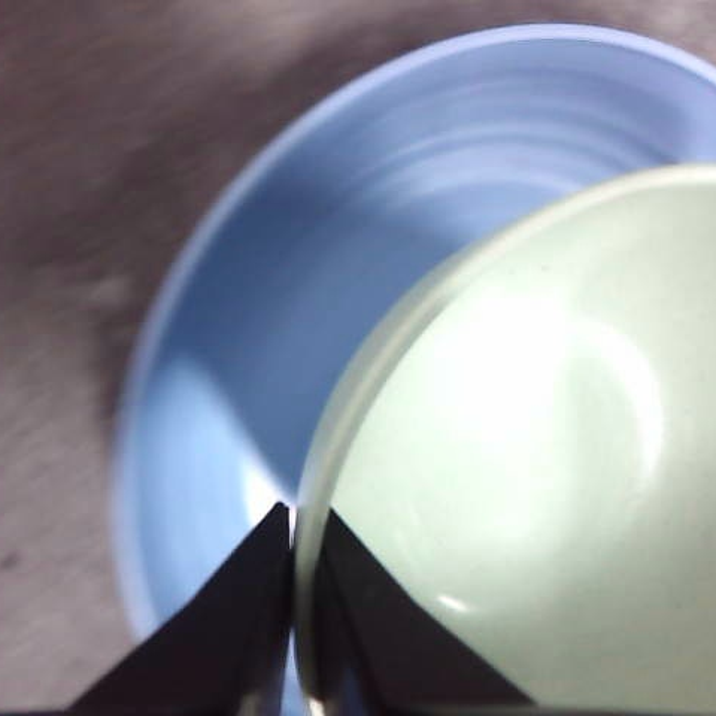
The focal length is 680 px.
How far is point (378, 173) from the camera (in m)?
0.164
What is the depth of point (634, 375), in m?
0.164
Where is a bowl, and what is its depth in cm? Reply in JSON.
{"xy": [530, 478], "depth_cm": 17.0}
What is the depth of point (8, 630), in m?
0.169
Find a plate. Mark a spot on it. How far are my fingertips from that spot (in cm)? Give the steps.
Where the fingertips would meet: at (307, 521), depth ≈ 12.3 cm
Plate: at (245, 328), depth ≈ 16.2 cm
Forward = object depth - fingertip depth = 16.2 - 12.3 = 3.9 cm
Right of the fingertips ≈ -1.5 cm
Down from the fingertips ≈ -3.7 cm
Total distance = √(forward² + right² + down²) = √(3.9² + (-1.5)² + (-3.7)²) = 5.6 cm
